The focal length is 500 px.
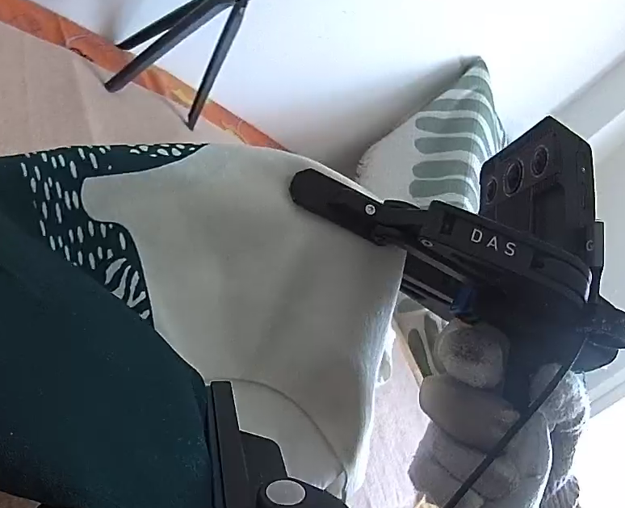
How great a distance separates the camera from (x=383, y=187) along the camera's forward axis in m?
0.94

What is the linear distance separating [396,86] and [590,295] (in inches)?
30.45

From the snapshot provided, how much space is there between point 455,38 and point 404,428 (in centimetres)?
68.7

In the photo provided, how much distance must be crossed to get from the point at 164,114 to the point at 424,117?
1.896ft

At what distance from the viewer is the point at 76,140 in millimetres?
340

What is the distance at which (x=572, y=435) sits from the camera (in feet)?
0.75

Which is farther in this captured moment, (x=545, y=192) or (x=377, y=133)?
(x=377, y=133)

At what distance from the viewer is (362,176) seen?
3.129ft

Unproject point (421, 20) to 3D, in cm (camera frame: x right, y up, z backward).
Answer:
(20.4, 39.2, -77.5)

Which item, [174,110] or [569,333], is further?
[174,110]

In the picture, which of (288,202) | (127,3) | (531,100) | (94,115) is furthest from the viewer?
(531,100)

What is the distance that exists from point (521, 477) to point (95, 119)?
400mm

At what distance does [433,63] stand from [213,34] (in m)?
0.46

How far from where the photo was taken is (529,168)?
242 millimetres

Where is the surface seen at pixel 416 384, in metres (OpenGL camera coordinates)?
(0.161, -0.190, -0.720)

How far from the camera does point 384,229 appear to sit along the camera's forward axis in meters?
0.24

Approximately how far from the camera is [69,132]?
33.7 centimetres

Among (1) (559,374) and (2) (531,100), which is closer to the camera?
(1) (559,374)

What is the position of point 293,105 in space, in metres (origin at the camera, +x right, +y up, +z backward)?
(-0.025, 0.252, -0.824)

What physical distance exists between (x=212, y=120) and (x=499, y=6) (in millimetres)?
610

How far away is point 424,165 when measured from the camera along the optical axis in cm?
93.7

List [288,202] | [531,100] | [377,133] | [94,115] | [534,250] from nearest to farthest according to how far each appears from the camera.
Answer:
[534,250] → [288,202] → [94,115] → [377,133] → [531,100]

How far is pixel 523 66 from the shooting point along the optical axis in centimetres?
103.2
